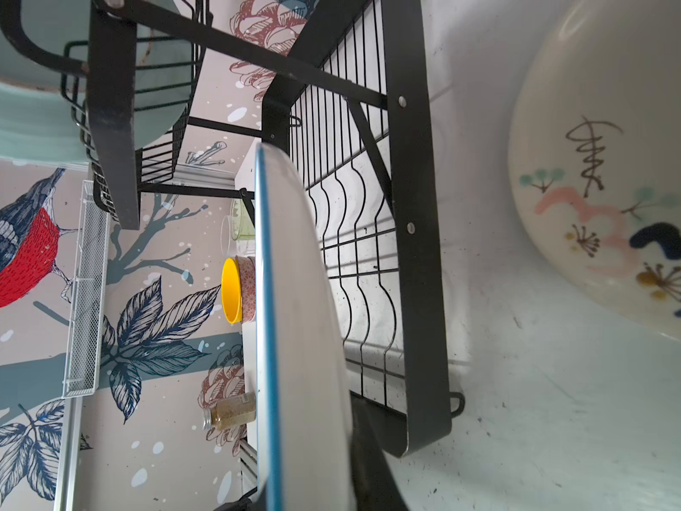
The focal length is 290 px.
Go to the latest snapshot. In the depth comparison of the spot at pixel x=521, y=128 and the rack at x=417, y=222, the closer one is the spot at pixel x=521, y=128.
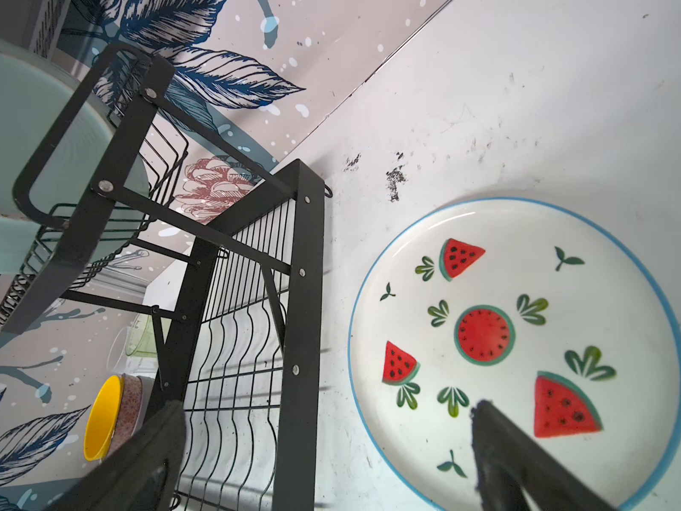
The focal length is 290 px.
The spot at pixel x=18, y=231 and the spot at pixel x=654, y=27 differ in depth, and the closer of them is the spot at pixel x=18, y=231.
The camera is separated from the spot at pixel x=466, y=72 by thirty-four centimetres.
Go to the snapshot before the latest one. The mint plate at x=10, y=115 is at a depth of fifteen centimetres.
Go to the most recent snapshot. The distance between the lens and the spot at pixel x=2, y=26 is twenty-six centimetres.
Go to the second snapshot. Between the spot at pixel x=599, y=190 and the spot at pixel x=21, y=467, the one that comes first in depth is the spot at pixel x=599, y=190.
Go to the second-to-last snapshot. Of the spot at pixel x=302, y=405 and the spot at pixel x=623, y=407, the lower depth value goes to the spot at pixel x=302, y=405.
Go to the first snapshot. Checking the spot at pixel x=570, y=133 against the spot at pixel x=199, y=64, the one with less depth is the spot at pixel x=570, y=133.
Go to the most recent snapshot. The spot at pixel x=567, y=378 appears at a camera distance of eighteen centimetres.
